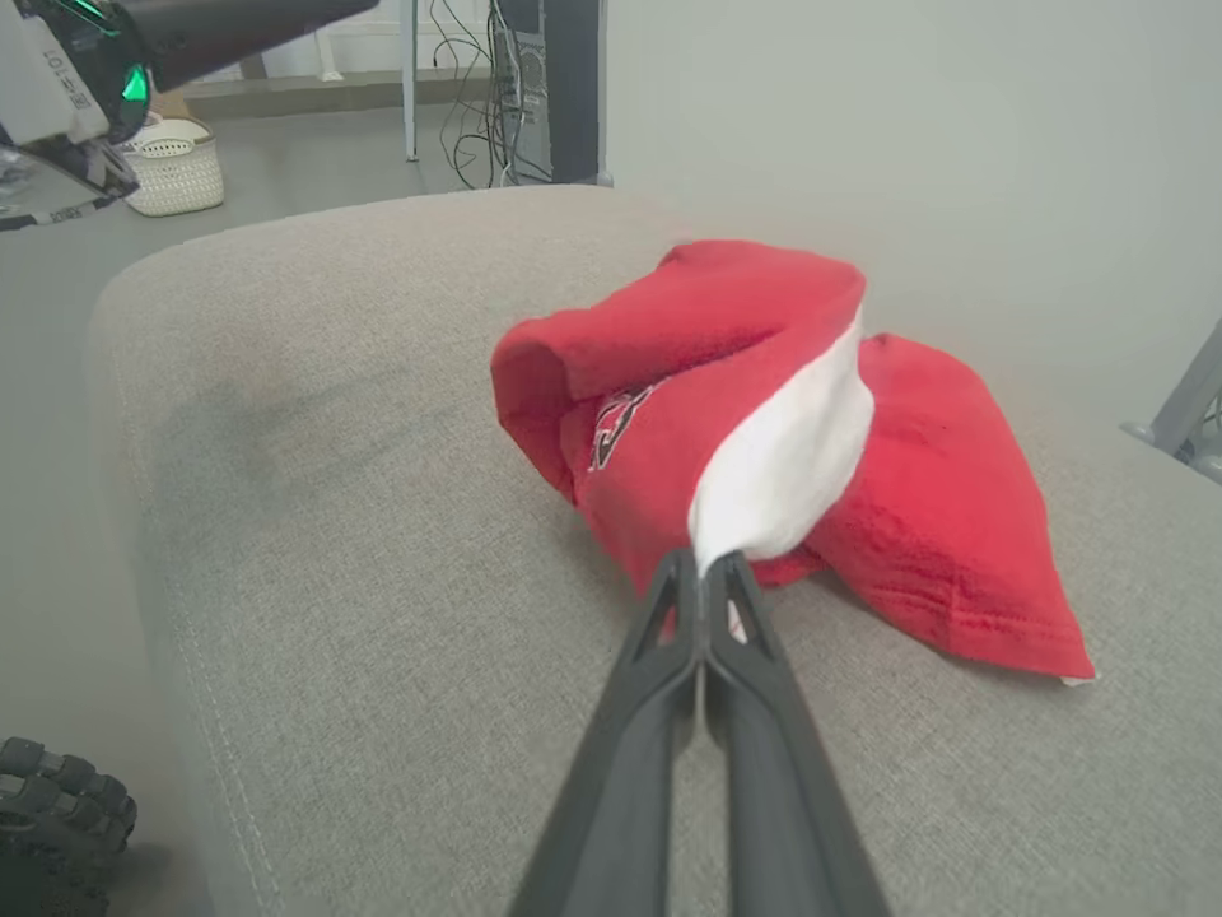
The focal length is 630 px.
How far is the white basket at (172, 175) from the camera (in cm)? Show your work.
True size ~ 20.6 cm
Edge pixels: (167, 118), (176, 212)
Size in pixels = sqrt((176 - 167)**2 + (212 - 118)**2) = 94 px
Depth = focal length * true size / size in pixels = 630 * 20.6 / 94 = 138.1 cm
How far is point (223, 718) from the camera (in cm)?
21.0
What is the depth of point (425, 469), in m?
0.290
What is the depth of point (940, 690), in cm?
21.8
